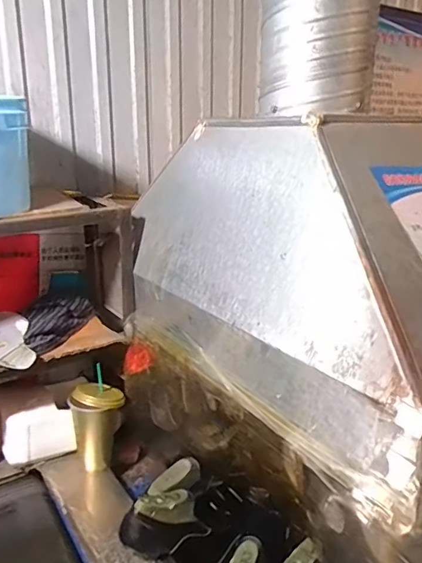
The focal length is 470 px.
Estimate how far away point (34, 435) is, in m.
1.027
